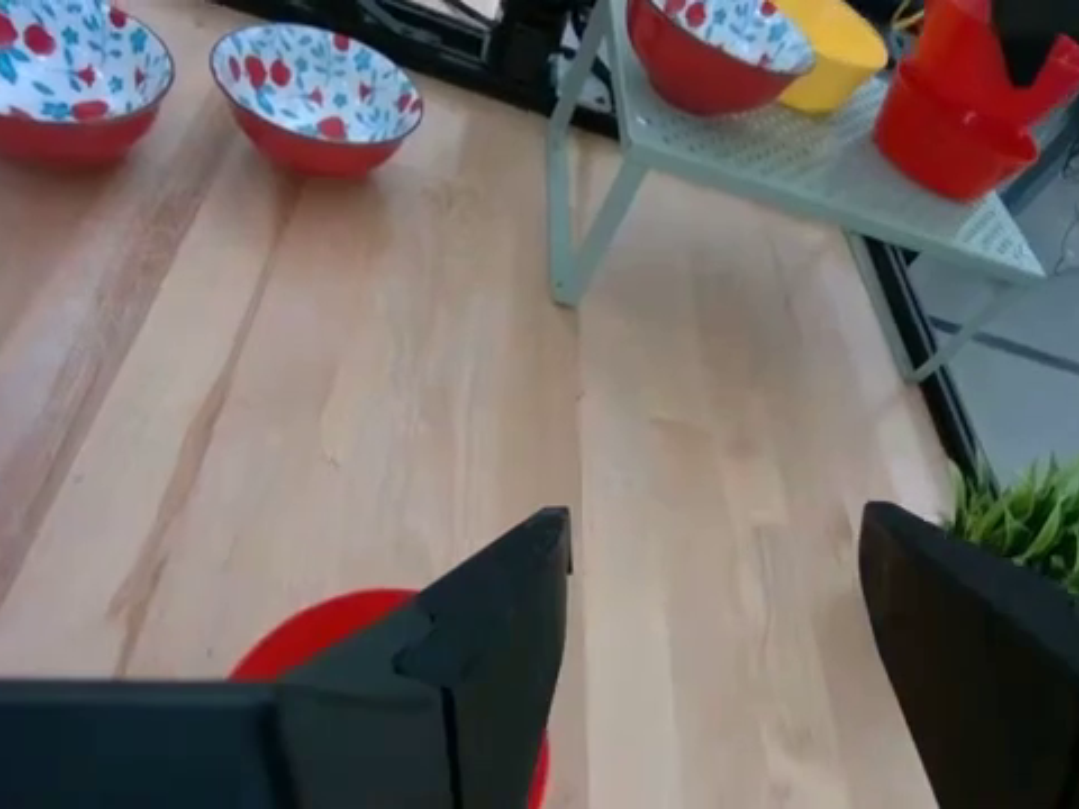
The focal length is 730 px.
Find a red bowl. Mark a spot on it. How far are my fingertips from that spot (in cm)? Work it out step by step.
Where the fingertips would meet: at (709, 533), depth ~ 10.9 cm
Red bowl: at (718, 75), depth ~ 40.4 cm
Ahead = object depth - fingertip depth = 40.4 - 10.9 = 29.5 cm
Right of the fingertips ~ 3.4 cm
Down from the fingertips ~ -20.5 cm
Straight-line distance = sqrt(ahead**2 + right**2 + down**2) = sqrt(29.5**2 + 3.4**2 + (-20.5)**2) = 36.1 cm
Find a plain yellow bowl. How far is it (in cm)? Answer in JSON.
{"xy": [848, 46], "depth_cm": 48.9}
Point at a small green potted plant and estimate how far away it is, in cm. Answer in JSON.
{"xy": [1044, 520], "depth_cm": 35.1}
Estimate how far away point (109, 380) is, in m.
0.34
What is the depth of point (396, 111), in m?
0.48
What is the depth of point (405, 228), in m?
0.48
